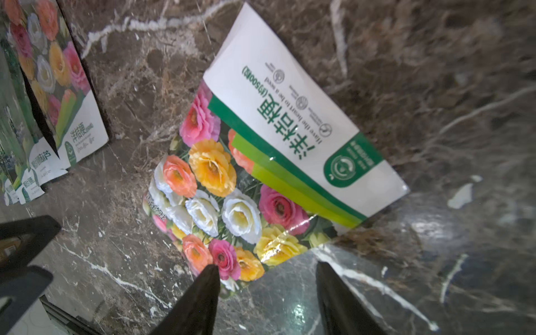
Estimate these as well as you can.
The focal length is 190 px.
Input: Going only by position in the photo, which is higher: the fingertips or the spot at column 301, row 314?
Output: the fingertips
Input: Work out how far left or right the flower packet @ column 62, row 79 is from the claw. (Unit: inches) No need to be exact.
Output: left by 8
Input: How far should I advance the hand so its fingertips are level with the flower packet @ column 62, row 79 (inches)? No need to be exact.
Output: 5
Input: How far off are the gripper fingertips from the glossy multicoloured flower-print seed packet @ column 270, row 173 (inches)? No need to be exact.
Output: 2
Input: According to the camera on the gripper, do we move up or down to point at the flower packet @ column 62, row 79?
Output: up
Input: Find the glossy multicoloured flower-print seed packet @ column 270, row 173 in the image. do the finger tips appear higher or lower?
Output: lower
